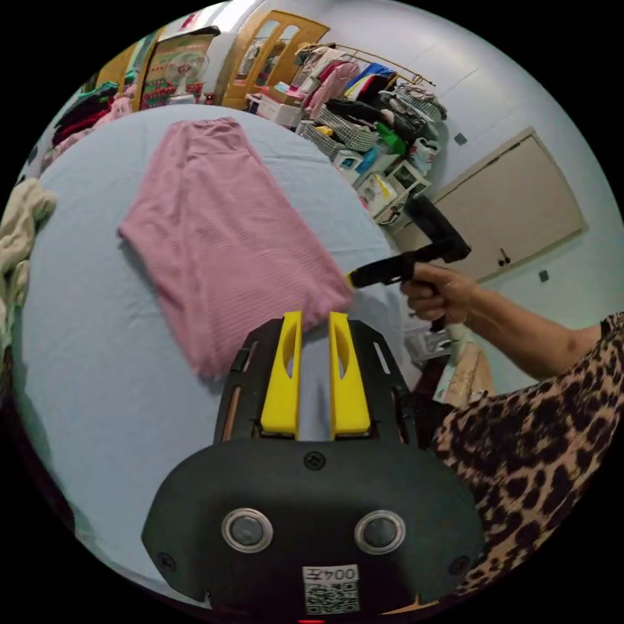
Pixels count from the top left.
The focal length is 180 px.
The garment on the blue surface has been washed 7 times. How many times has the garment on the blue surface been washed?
7 times
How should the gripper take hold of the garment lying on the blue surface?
Pinch the fabric gently at an edge or corner and move it slowly so it doesn't bunch up.
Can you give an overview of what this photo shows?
A pink garment lies on a large surface covered in light blue fabric, with a black gripper with yellow jaws in the foreground. A person in a leopard-print top holds another black device on the right. Behind them are a rack of clothes, piles of belongings and a closed door.
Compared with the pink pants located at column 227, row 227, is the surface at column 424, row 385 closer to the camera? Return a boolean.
False
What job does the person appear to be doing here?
They seem to be folding or straightening a piece of clothing with hand-held grippers.
